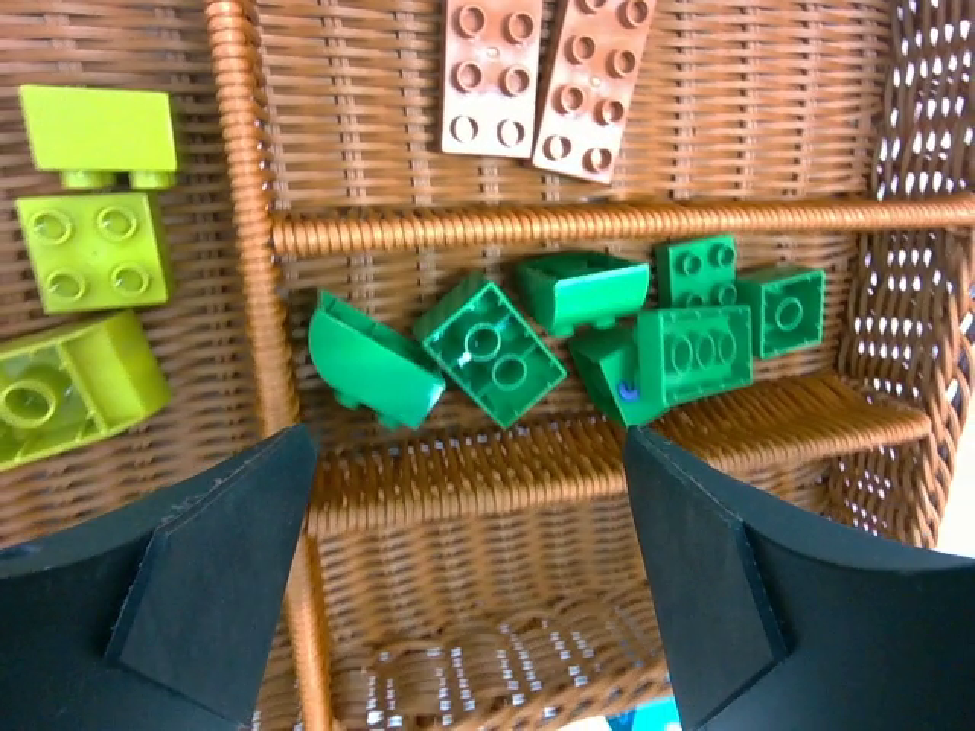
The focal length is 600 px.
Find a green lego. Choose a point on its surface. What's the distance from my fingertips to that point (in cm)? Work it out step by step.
Where the fingertips would meet: pixel (466, 440), depth ≈ 14.9 cm
Green lego: pixel (83, 381), depth ≈ 16.9 cm
Forward = object depth − fingertip depth = 16.9 − 14.9 = 2.0 cm
Right of the fingertips ≈ -11.1 cm
Down from the fingertips ≈ -1.4 cm
Distance = √(forward² + right² + down²) = √(2.0² + (-11.1)² + (-1.4)²) = 11.4 cm
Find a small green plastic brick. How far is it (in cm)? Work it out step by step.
Pixel: (476, 334)
Edge pixels: (444, 298), (536, 402)
Size in the image = √((536 − 444)² + (402 − 298)²) = 139 px
Real size ≈ 5.0 cm
Depth = focal length × real size ÷ size in the image = 600 × 5.0 ÷ 139 = 21.6 cm
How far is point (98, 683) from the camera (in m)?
0.07
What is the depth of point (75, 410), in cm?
17.4
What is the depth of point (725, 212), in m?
0.19
